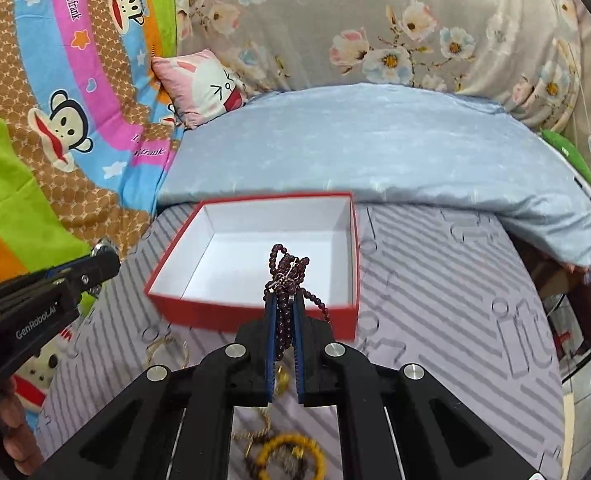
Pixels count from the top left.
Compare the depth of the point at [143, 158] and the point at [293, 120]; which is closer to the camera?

Of the point at [143, 158] and the point at [293, 120], the camera is closer to the point at [143, 158].

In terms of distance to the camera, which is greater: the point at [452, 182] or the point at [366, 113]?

Ranking the point at [452, 182] and the point at [366, 113] by depth, the farther comes out as the point at [366, 113].

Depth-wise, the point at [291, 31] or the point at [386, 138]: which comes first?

Between the point at [386, 138] and the point at [291, 31], the nearer to the camera turns out to be the point at [386, 138].

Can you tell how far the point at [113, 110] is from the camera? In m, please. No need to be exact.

The point at [113, 110] appears at a camera distance of 0.50 m.

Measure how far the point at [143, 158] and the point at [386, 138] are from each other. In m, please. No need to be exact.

distance from the point at [143, 158] to the point at [386, 138] is roughly 0.61 m

